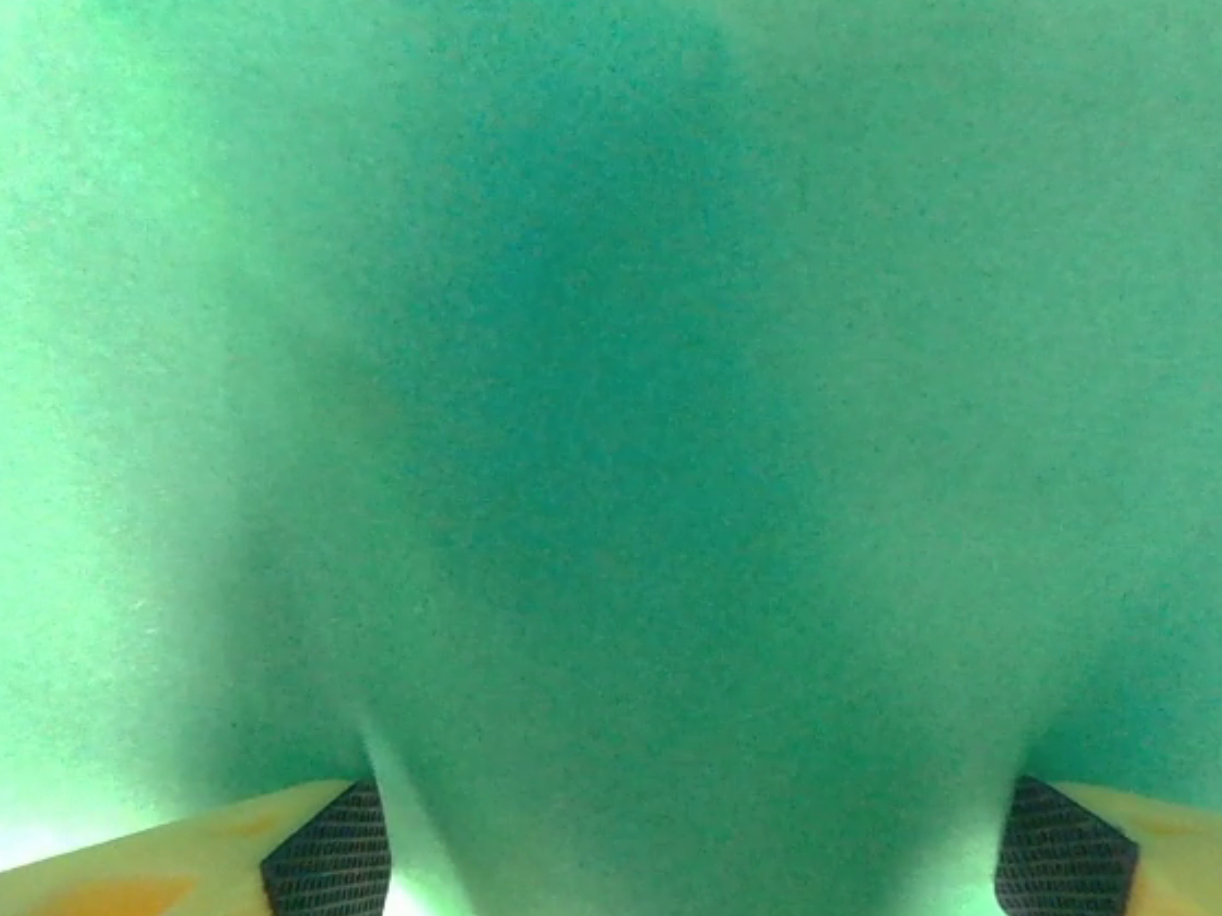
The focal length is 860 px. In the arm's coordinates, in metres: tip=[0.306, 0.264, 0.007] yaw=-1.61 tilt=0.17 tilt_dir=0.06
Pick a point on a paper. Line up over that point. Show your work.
Paper: at (683, 409)
Where the gripper would land: (697, 822)
Error right in the picture ≈ -0.002 m
Error up in the picture ≈ 0.046 m
Picture right, in the arm's axes = (cos(yaw), sin(yaw)) = (cos(-1.61), sin(-1.61)) = (-0.039, -0.999)
Picture up, in the arm's axes = (-sin(yaw), cos(yaw)) = (0.999, -0.039)
Move = error right · picture right + error up · picture up = -0.002 · (-0.039, -0.999) + 0.046 · (0.999, -0.039) = (0.046, 0.000) m
New position = tip + move = (0.306, 0.264) + (0.046, 0.000) = (0.352, 0.264) m
Distance to move = √(0.046² + 0.000²) = 0.046 m
Already lined up (within 0.02 m)? 0.046 ≥ 0.02, so no
